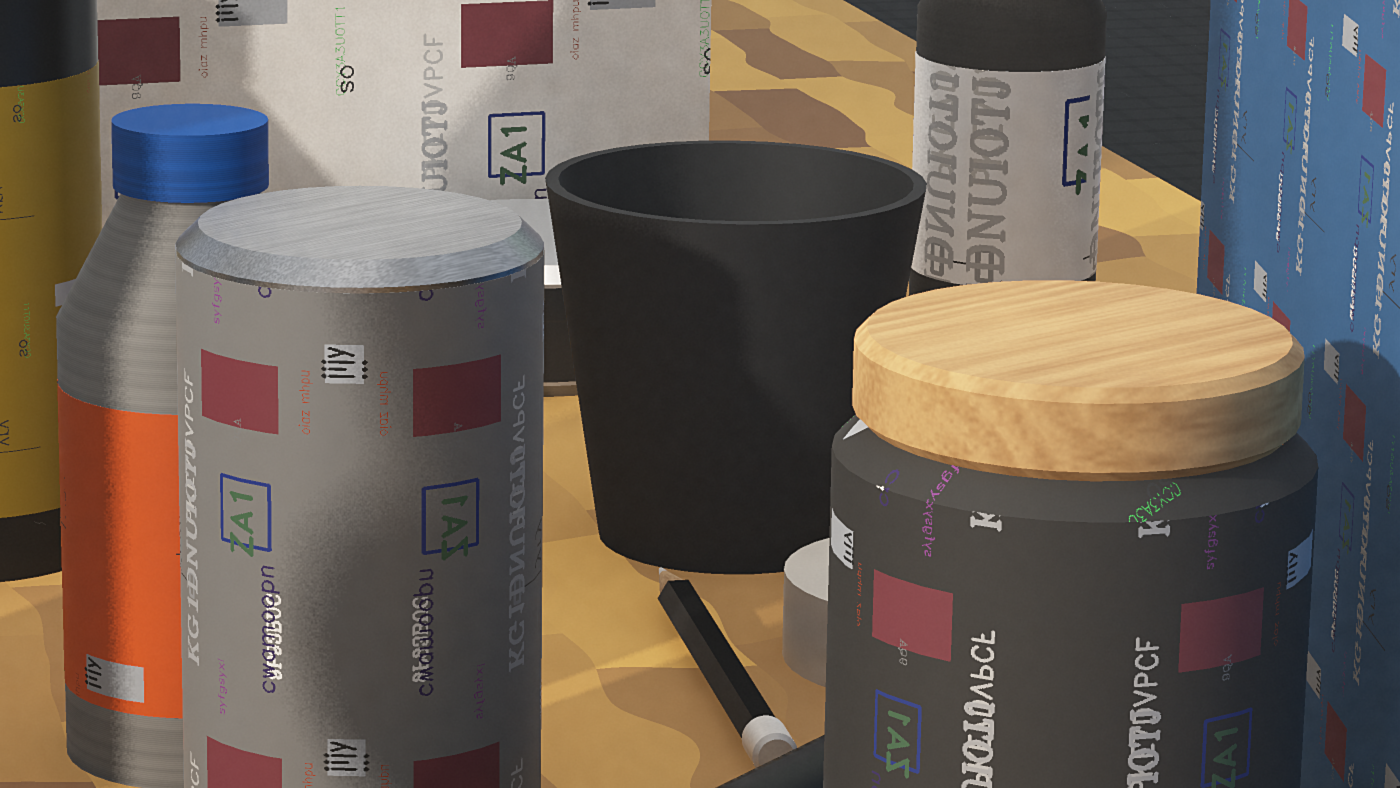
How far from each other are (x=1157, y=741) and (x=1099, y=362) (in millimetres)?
60

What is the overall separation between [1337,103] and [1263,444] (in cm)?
9.8

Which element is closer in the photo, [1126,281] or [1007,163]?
[1007,163]

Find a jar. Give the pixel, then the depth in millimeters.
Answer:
(1069, 544), 663 millimeters

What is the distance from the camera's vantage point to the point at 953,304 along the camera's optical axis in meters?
0.710

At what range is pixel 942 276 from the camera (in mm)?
1183

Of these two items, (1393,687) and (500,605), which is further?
(500,605)

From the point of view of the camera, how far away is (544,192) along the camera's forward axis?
1195 mm

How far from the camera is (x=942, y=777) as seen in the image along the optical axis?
0.680m

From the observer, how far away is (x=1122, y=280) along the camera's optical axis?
1.250 meters

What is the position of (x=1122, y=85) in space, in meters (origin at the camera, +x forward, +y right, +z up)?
(5.025, 0.492, 0.359)

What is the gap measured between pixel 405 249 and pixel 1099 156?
0.463m

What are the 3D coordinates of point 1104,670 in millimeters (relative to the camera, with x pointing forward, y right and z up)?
(668, 63, -43)

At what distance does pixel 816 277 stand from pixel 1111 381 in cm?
29.0

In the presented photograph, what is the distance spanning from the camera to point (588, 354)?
97.5 centimetres

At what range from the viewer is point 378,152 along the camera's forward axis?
1.176 meters

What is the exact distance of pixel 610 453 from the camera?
0.979 m

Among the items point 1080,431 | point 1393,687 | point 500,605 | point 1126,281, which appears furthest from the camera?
point 1126,281

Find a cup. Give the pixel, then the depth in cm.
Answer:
(722, 335), 95.2 cm
